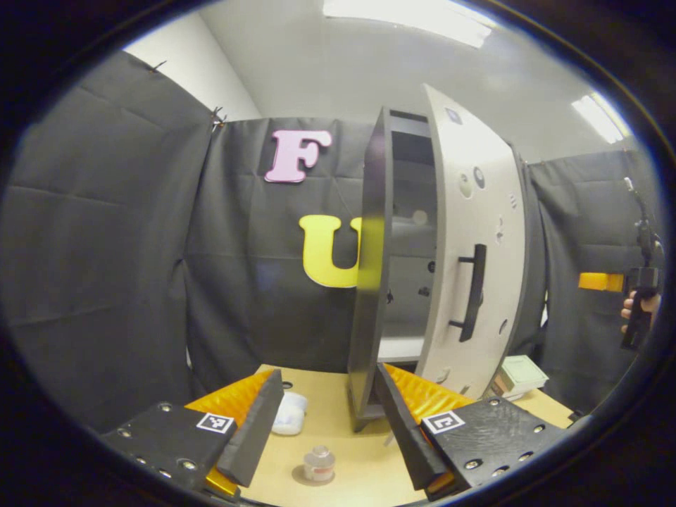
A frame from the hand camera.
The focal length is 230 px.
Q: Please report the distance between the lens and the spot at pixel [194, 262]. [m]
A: 0.901 m
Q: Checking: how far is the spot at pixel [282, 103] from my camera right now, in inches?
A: 73.8 in
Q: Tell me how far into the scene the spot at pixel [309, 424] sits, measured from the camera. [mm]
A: 464 mm
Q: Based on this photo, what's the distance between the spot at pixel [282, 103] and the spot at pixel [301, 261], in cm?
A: 215.2 cm
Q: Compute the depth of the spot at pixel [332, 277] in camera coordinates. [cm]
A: 93.0 cm
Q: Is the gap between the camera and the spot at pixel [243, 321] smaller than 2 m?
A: yes
